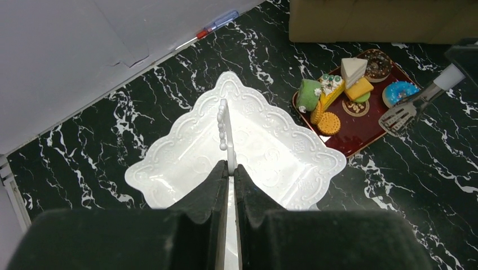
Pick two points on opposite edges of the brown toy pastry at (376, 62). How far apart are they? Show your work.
Real size ≈ 7.1 cm
Edge pixels: (373, 49), (381, 81)
Size in the image = sqrt((381 - 373)^2 + (81 - 49)^2) = 33 px
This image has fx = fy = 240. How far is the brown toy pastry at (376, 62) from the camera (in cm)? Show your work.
Depth = focal length * real size / size in the image = 240 * 7.1 / 33 = 51.6 cm
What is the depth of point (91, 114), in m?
0.545
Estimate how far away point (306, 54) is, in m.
0.560
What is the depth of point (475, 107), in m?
0.495
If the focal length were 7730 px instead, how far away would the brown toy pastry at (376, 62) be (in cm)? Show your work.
Depth = focal length * real size / size in the image = 7730 * 7.1 / 33 = 1663.1 cm
